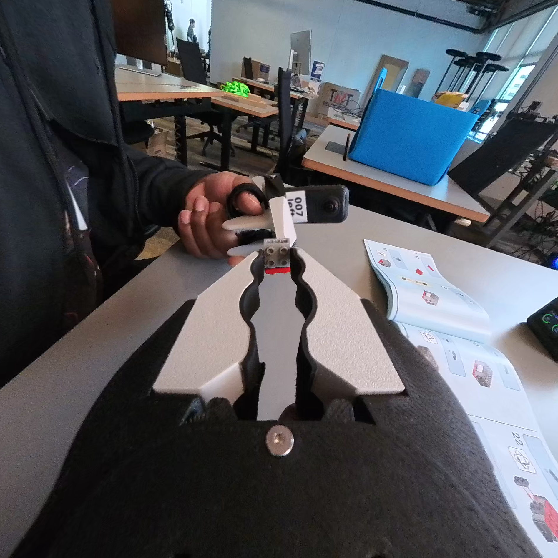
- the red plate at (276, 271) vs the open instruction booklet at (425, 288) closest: the red plate
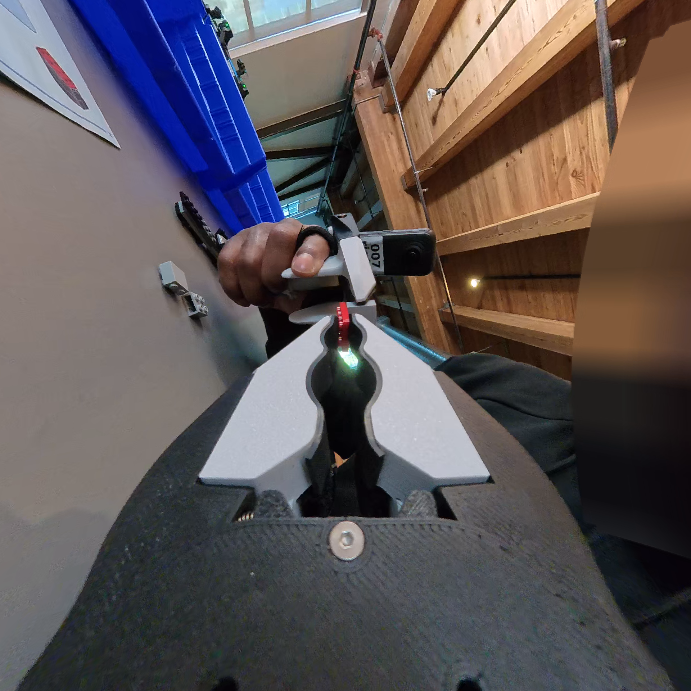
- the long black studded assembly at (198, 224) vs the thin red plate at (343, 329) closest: the thin red plate
